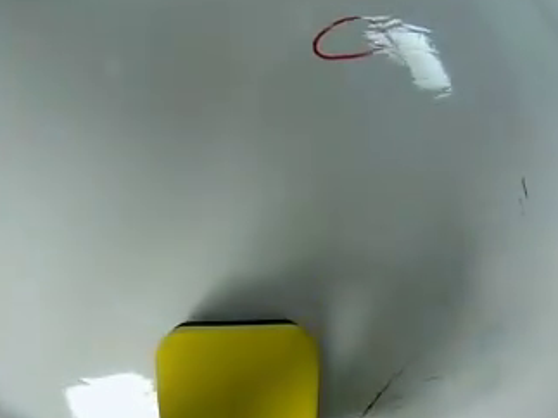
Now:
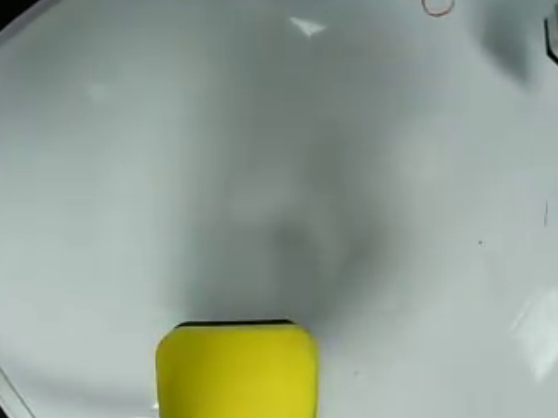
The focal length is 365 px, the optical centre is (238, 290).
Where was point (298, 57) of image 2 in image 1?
[80, 94]
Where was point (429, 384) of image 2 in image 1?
out of view
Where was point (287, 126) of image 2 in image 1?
[27, 175]
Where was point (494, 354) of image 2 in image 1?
out of view
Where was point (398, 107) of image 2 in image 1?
[160, 178]
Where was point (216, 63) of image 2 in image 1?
[14, 91]
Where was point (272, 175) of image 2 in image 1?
out of view
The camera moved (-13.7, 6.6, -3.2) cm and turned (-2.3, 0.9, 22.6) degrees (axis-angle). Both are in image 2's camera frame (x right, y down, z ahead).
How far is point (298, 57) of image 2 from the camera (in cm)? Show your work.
Match in image 1: (80, 94)
Lens distortion: too large to triangulate
Estimated depth ≈ 16.7 cm
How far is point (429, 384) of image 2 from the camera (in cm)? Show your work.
Match in image 1: out of view, so can't triangulate
Estimated depth ≈ 17.8 cm
